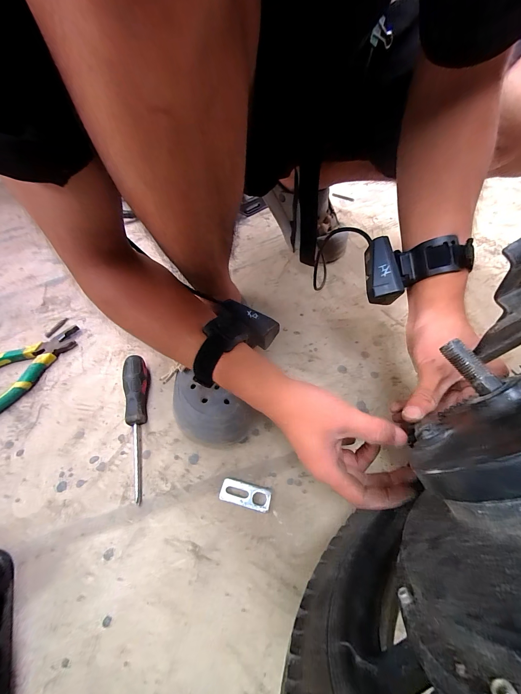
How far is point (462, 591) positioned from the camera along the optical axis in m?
0.117

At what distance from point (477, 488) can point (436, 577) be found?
5.2 cm

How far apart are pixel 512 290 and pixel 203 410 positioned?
294 millimetres

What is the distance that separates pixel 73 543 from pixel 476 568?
373 mm

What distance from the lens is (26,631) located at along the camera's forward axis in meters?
0.260

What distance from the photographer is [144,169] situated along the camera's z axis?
0.155 metres

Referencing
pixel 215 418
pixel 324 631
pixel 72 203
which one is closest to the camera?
pixel 324 631

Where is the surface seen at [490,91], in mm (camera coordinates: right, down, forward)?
(198, -220, 233)

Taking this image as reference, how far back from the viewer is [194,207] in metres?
0.193

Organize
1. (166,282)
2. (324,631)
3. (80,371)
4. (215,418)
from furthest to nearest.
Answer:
(80,371)
(215,418)
(166,282)
(324,631)

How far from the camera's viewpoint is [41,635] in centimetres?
26.1

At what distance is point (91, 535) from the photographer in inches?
12.03

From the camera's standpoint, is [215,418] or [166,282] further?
[215,418]

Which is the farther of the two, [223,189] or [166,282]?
[166,282]

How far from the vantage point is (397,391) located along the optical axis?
0.387m

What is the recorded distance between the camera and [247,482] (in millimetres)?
327

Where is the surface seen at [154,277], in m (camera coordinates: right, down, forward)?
(-0.102, -0.067, 0.262)

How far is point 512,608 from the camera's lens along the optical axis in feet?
0.324

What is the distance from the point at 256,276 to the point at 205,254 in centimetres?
29.6

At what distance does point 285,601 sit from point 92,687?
184 mm

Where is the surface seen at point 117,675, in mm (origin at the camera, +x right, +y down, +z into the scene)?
(-129, 297, 245)

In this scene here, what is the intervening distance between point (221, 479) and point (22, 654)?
22.8cm
